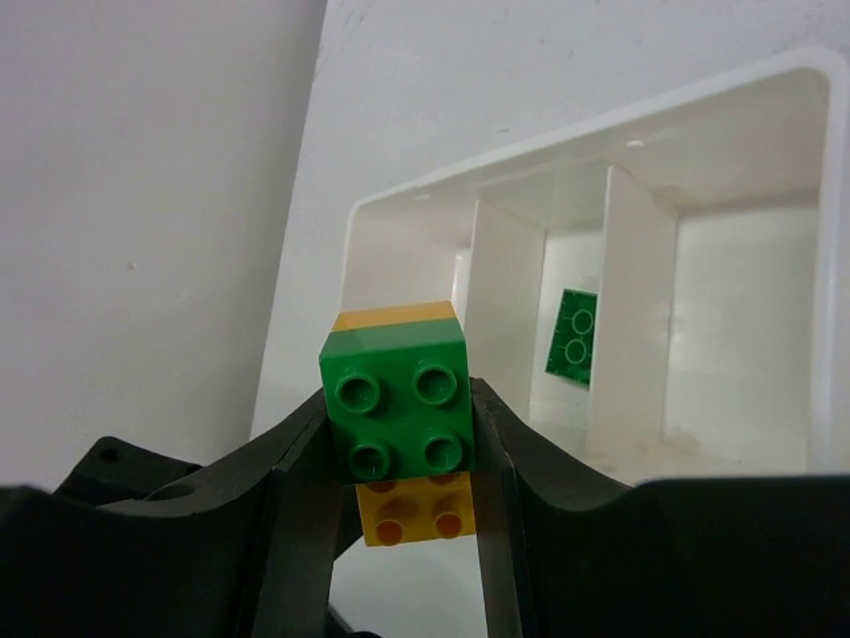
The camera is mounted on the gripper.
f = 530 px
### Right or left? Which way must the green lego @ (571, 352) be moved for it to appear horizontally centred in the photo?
left

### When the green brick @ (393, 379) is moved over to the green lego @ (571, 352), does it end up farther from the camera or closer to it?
farther

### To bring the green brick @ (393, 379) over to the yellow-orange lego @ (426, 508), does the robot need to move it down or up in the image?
down

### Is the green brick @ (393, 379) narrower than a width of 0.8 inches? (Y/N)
N

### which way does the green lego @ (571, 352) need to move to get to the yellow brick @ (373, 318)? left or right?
left

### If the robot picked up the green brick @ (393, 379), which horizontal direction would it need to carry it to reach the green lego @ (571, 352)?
right

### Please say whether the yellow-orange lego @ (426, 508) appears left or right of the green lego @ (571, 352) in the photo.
left

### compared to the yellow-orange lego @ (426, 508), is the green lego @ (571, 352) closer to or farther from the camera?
farther

